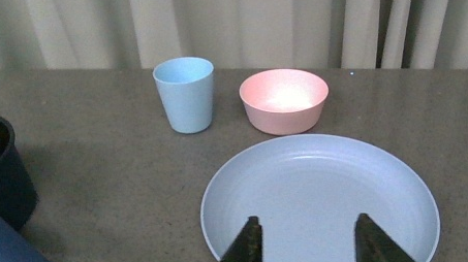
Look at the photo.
how much further forward from the gripper tips to the plate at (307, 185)
(Unit: cm) Return JSON.
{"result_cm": 28}

Find the left/right offset of the plate relative to the tips of the gripper. (Unit: cm) Return JSON. Positive means right.
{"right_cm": 3}

